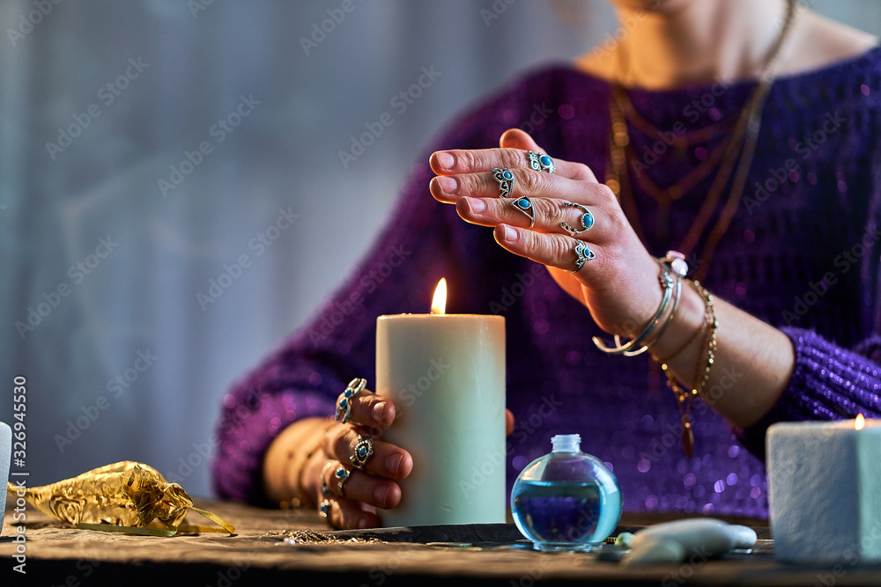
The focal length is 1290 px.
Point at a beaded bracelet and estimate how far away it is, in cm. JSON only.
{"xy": [703, 377], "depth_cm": 96.8}
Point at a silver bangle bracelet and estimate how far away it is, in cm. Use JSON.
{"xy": [662, 314], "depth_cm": 93.3}
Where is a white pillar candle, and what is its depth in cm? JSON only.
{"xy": [446, 415], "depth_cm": 81.7}
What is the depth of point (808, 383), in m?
1.002
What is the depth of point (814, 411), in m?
1.002
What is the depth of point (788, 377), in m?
1.007
